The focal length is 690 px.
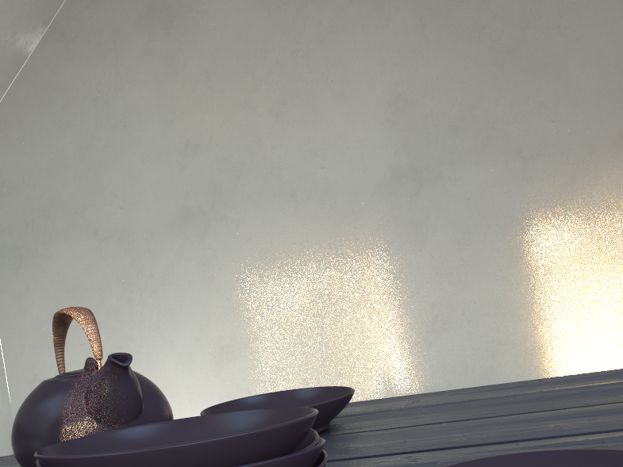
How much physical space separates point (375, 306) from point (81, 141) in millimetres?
2139

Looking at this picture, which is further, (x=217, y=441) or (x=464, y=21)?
(x=464, y=21)

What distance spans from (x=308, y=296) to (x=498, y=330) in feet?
3.61

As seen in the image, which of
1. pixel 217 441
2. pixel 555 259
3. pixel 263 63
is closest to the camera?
pixel 217 441

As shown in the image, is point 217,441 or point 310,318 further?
point 310,318

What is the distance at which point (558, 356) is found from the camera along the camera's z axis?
398 centimetres

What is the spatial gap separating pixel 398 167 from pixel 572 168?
3.10 feet

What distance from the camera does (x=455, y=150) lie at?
415 cm

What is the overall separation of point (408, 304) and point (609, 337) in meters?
1.10

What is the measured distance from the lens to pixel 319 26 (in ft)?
14.1

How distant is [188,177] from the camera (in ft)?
14.2

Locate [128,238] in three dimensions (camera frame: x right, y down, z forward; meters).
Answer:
(-1.16, 0.03, 4.36)

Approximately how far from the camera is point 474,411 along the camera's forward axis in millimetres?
966

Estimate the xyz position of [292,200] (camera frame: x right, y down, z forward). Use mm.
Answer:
(-115, -197, 4248)

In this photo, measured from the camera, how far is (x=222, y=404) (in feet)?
3.48

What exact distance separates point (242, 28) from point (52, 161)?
1.48m

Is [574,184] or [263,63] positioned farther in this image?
[263,63]

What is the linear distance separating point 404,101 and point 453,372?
1.59m

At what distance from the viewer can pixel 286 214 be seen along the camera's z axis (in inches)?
167

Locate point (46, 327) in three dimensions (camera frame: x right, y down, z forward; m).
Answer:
(-1.74, 0.61, 4.39)

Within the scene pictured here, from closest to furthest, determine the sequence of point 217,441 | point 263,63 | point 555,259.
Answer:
point 217,441 → point 555,259 → point 263,63

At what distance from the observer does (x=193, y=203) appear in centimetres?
433

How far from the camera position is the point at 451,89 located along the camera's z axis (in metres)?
4.18
